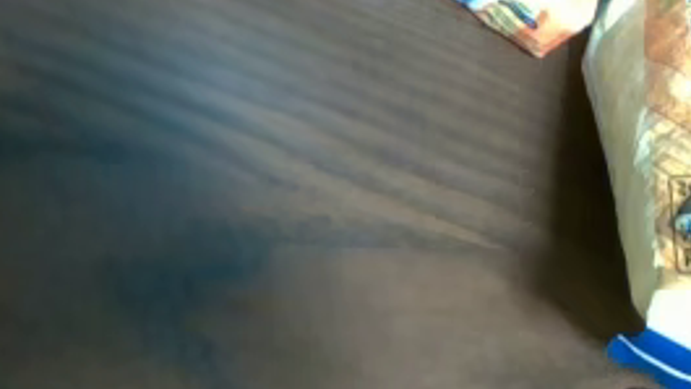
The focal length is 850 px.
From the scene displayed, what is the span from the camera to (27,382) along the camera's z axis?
0.593 feet

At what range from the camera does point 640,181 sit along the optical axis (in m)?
0.24

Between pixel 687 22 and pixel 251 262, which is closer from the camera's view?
pixel 251 262

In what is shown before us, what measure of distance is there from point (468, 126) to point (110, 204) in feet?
0.37

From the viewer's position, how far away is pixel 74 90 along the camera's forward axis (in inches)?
7.99

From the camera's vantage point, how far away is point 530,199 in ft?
0.87

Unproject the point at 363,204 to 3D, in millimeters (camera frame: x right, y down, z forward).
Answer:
(4, 3, 236)

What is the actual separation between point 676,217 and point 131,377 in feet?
0.47

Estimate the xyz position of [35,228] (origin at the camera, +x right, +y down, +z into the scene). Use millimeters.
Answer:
(-72, 8, 190)

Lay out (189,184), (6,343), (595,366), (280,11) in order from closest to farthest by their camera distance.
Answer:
(6,343) → (189,184) → (280,11) → (595,366)

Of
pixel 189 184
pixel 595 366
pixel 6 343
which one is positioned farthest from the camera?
pixel 595 366

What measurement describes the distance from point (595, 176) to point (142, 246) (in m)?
0.15

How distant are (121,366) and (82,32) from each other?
0.08m

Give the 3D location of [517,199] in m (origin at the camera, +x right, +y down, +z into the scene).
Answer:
(0.049, 0.001, 0.263)

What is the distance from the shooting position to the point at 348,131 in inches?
9.45

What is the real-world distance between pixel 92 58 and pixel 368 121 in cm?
8.0

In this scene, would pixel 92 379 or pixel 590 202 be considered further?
pixel 590 202

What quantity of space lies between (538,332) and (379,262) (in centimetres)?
5.2

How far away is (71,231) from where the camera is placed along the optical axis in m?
0.19

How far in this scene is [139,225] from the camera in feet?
0.67

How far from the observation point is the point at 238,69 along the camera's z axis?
0.749 feet

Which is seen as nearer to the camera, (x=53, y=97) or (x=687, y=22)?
(x=53, y=97)

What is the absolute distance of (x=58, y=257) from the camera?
0.19 m
